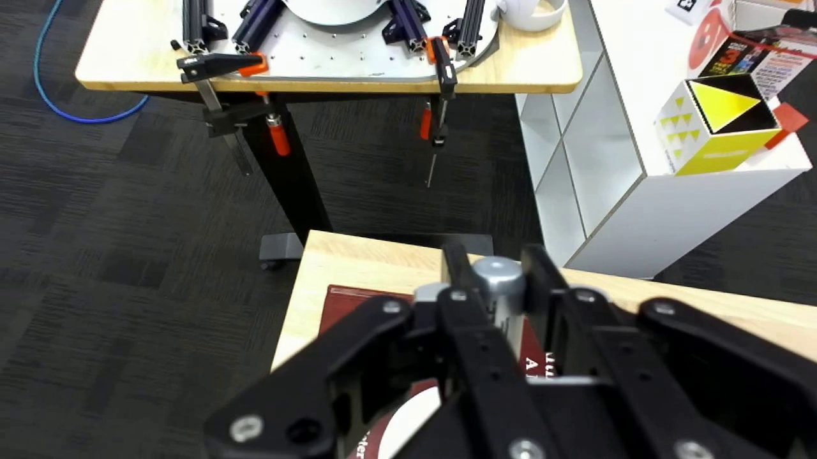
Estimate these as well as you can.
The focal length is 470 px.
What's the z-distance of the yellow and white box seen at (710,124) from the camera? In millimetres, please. 726 millimeters.
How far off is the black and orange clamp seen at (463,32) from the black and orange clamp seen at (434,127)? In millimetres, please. 134 millimeters.
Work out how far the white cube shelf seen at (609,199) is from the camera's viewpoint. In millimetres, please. 986 millimeters.
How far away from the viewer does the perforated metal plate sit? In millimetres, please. 635 millimeters.
